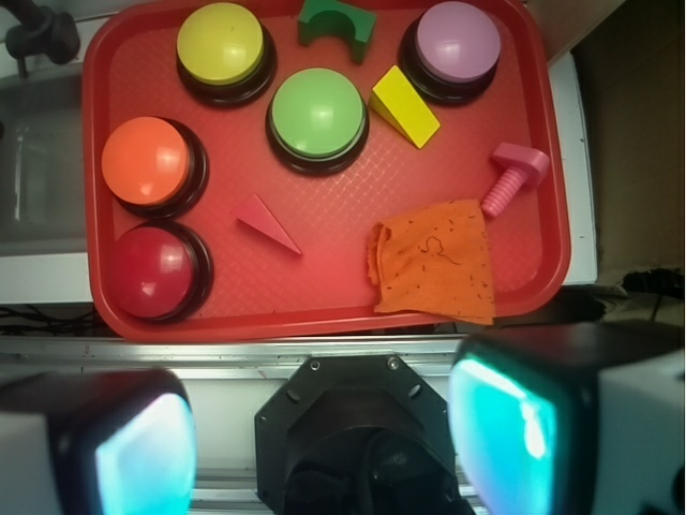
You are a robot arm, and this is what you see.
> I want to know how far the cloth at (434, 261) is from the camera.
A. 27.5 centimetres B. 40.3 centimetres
A. 27.5 centimetres
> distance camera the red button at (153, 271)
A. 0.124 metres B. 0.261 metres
B. 0.261 metres
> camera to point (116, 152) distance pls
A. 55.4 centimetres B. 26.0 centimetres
B. 26.0 centimetres
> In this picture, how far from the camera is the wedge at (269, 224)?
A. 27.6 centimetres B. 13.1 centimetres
A. 27.6 centimetres
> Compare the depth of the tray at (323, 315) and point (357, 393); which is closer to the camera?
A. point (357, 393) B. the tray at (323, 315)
A. point (357, 393)
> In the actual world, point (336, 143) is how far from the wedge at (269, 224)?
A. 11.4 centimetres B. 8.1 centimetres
B. 8.1 centimetres
